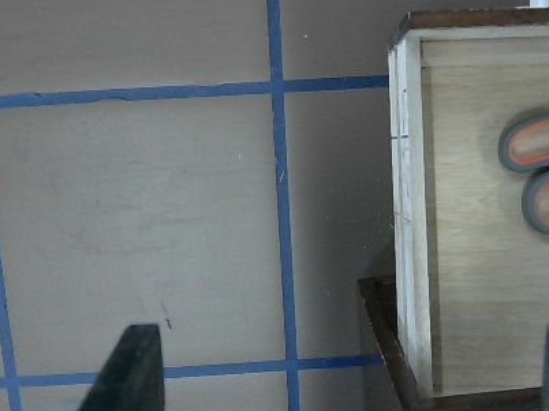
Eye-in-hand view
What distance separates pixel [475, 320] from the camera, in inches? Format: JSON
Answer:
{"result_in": 16.1}
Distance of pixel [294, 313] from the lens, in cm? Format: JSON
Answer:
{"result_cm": 54.3}
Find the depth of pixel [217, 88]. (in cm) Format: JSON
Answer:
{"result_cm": 50.6}
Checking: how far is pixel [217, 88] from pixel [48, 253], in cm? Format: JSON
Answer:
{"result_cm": 19.5}
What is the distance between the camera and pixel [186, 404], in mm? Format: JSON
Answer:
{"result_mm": 561}
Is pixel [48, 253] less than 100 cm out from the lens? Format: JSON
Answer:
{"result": true}
